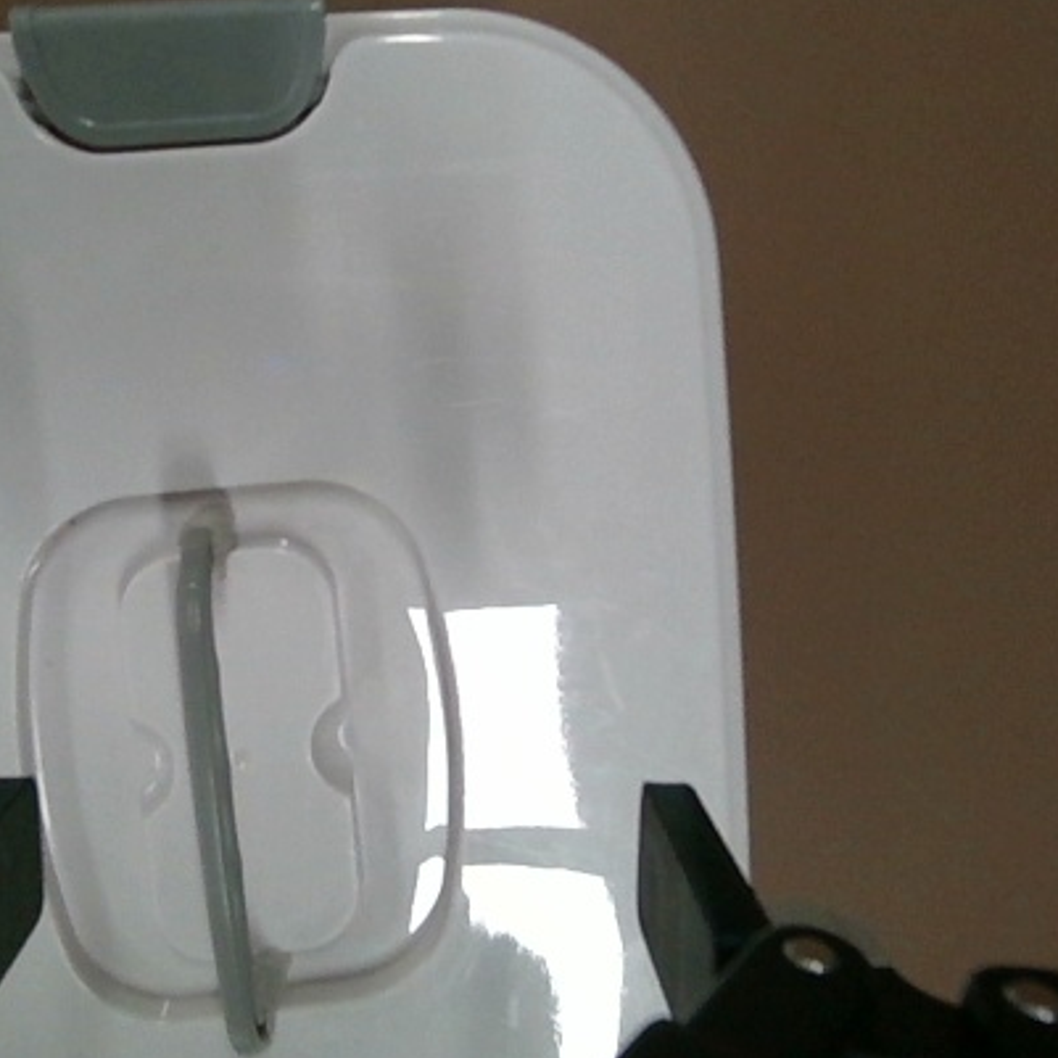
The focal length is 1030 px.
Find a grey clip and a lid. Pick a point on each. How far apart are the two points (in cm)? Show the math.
Grey clip: pixel (228, 69), depth ≈ 20.9 cm
Lid: pixel (257, 494), depth ≈ 22.4 cm
Difference across the image ≈ 8.8 cm
Depth difference = 22.4 - 20.9 = 1.5 cm
Distance = √(difference across the image² + depth difference²) = √(8.8² + 1.5²) = 8.9 cm
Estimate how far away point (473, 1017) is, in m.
0.240
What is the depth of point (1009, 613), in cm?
39.3
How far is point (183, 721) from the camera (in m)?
0.230
